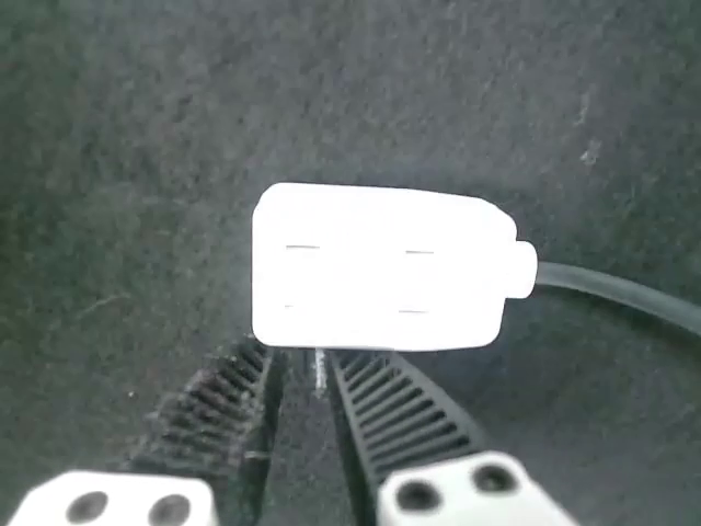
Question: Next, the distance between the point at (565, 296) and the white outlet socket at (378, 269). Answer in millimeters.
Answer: 51 millimeters

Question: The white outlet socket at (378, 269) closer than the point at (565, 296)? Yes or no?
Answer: yes

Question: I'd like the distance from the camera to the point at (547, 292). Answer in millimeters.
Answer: 113 millimeters

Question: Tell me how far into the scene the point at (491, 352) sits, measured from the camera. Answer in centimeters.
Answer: 11.8 centimeters

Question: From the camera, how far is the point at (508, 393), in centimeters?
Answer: 12.1 centimeters

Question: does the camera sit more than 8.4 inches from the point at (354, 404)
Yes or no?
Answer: no

